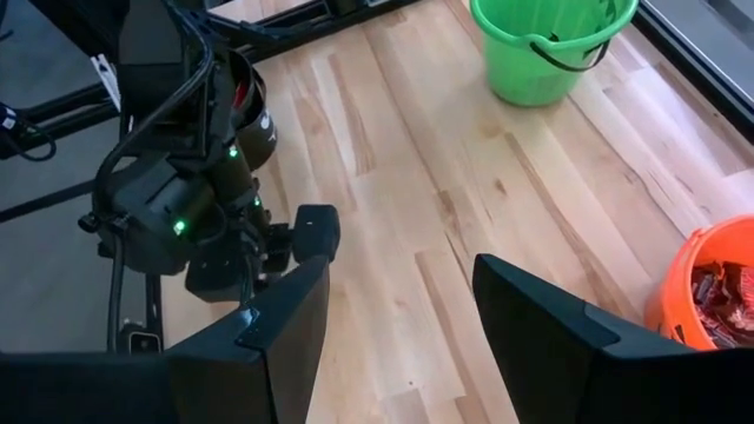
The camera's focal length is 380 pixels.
### How far must you still advance to be level with the orange bucket located at (721, 245)? Reply in plain English.
To be level with the orange bucket located at (721, 245), the gripper must still advance 19.2 cm.

